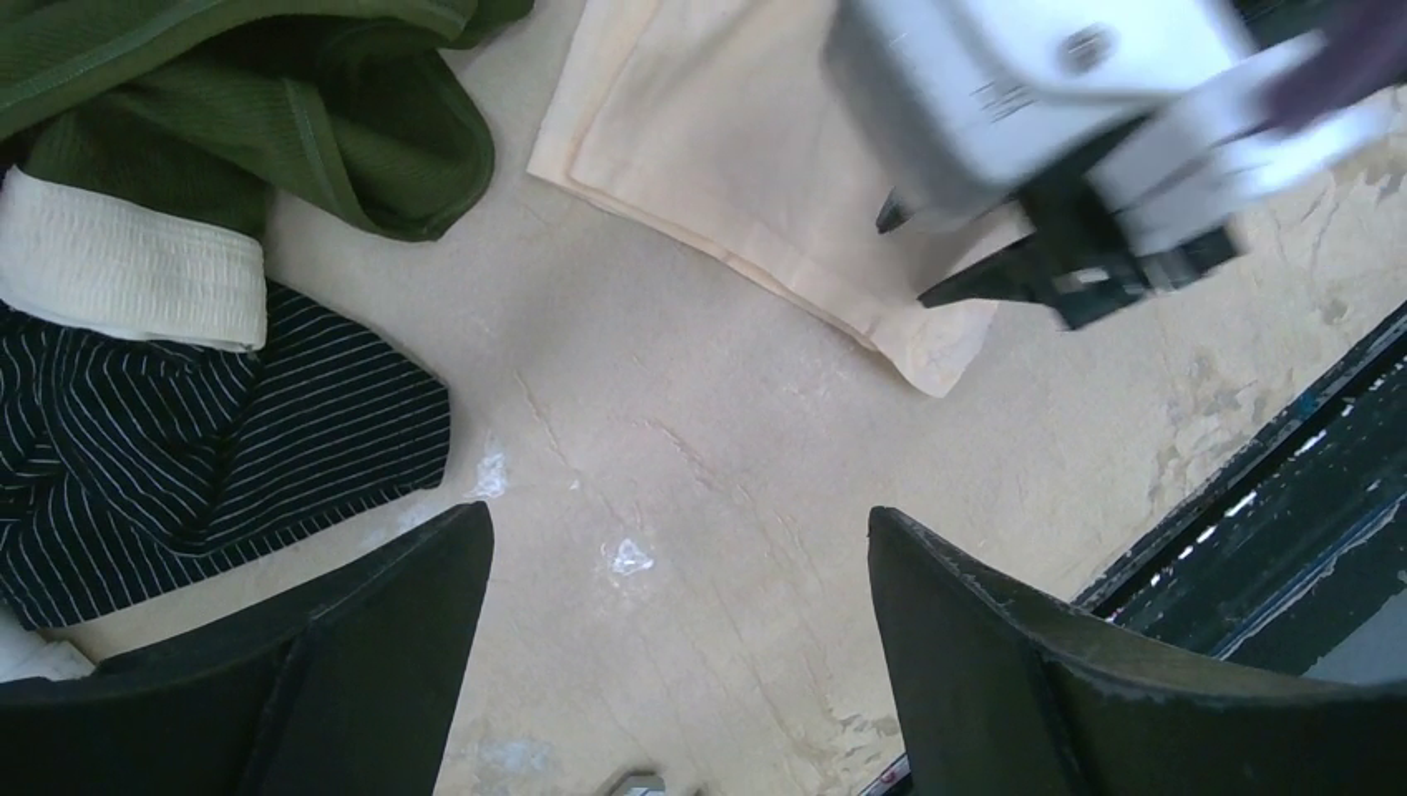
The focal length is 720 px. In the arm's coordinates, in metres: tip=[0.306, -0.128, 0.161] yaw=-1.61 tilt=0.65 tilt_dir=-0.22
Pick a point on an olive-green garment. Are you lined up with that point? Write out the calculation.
Olive-green garment: at (183, 103)
Going straight down, the gripper lands at: (642, 388)
Error right in the picture: about -0.128 m
Error up in the picture: about 0.093 m
Picture right, in the arm's axes = (cos(yaw), sin(yaw)) = (cos(-1.61), sin(-1.61)) = (-0.039, -0.999)
Picture up, in the arm's axes = (-sin(yaw), cos(yaw)) = (0.999, -0.039)
Move = error right * picture right + error up * picture up = -0.128 * (-0.039, -0.999) + 0.093 * (0.999, -0.039) = (0.098, 0.124) m
Goal = tip + move = (0.306, -0.128) + (0.098, 0.124) = (0.404, -0.004) m
Length of the move = sqrt(0.098^2 + 0.124^2) = 0.158 m
Lined up (within 0.02 m)? 0.158 >= 0.02, so no
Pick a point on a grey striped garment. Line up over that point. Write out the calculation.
Grey striped garment: at (188, 455)
Going straight down, the gripper lands at: (642, 388)
Error right in the picture: about -0.161 m
Error up in the picture: about -0.017 m
Picture right, in the arm's axes = (cos(yaw), sin(yaw)) = (cos(-1.61), sin(-1.61)) = (-0.039, -0.999)
Picture up, in the arm's axes = (-sin(yaw), cos(yaw)) = (0.999, -0.039)
Move = error right * picture right + error up * picture up = -0.161 * (-0.039, -0.999) + (-0.017) * (0.999, -0.039) = (-0.011, 0.162) m
Goal = tip + move = (0.306, -0.128) + (-0.011, 0.162) = (0.295, 0.034) m
Length of the move = sqrt((-0.011)^2 + 0.162^2) = 0.162 m
Lined up to begin with (within 0.02 m)? 0.162 >= 0.02, so no
